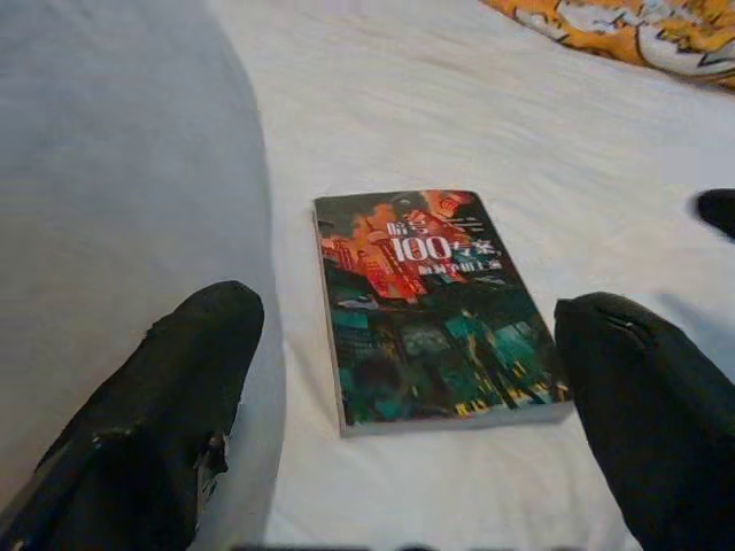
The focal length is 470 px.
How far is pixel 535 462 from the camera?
0.929ft

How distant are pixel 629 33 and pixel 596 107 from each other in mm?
225

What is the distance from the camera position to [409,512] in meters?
0.252

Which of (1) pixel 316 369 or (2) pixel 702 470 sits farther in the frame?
(1) pixel 316 369

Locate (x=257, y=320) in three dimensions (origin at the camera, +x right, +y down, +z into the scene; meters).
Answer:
(-0.024, 0.009, 0.102)

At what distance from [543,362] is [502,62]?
574 millimetres

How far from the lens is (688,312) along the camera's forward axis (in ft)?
1.246

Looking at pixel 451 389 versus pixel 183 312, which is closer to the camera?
pixel 183 312

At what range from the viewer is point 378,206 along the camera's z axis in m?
0.395

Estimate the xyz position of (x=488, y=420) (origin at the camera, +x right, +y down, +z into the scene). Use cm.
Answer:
(7.2, 8.6, 28.3)

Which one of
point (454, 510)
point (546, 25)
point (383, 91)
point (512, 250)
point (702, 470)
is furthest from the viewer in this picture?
point (546, 25)

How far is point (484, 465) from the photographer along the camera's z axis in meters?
0.275

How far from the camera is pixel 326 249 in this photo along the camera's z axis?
0.355 meters

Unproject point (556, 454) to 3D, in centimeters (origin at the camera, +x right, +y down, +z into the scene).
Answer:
(11.5, 10.9, 28.9)

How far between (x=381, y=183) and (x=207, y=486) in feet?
1.279

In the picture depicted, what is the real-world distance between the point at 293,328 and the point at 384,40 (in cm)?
57.5

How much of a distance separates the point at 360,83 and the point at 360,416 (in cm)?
46.8

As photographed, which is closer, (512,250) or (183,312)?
(183,312)

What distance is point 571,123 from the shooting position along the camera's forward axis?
59.9 cm

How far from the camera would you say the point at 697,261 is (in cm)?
43.0

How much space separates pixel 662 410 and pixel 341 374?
0.225 metres

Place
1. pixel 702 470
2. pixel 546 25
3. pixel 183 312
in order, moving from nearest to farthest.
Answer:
pixel 702 470
pixel 183 312
pixel 546 25

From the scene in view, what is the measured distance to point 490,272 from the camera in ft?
1.169
